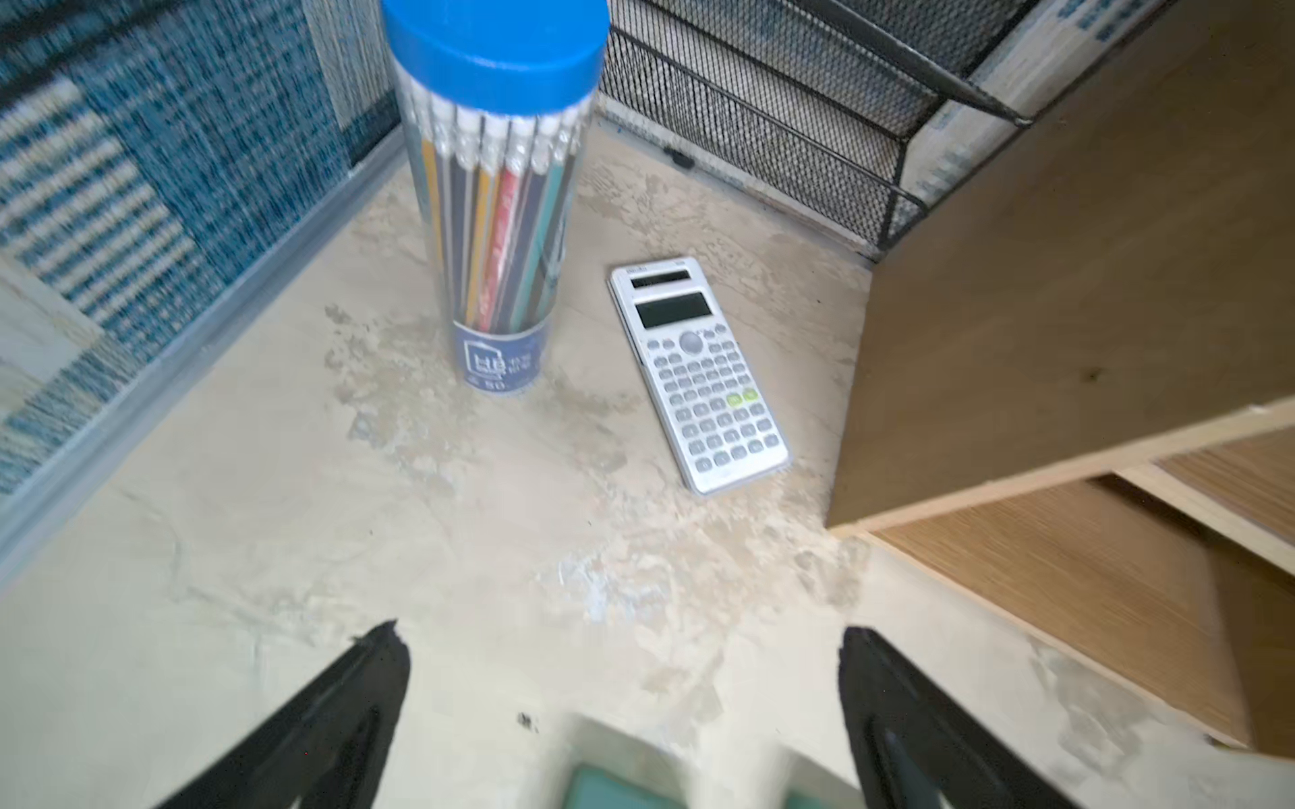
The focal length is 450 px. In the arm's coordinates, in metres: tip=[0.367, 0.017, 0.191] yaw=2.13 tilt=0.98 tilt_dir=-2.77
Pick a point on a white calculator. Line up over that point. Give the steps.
White calculator: pixel (712, 408)
Spot straight below the gripper: (541, 649)
Offset right in the image ~ 0.102 m
Offset up in the image ~ 0.137 m
Image right, in the arm's axes = (cos(yaw), sin(yaw)) = (cos(2.13), sin(2.13)) = (-0.531, 0.848)
Image up, in the arm's axes = (-sin(yaw), cos(yaw)) = (-0.848, -0.531)
Move = offset right * image right + offset up * image up = 0.102 * (-0.531, 0.848) + 0.137 * (-0.848, -0.531) = (-0.170, 0.014) m
Goal = tip + move = (0.367, 0.017) + (-0.170, 0.014) = (0.197, 0.031) m
Distance to move = sqrt((-0.170)**2 + 0.014**2) = 0.171 m
Lined up before moving (within 0.02 m)? 0.171 >= 0.02, so no
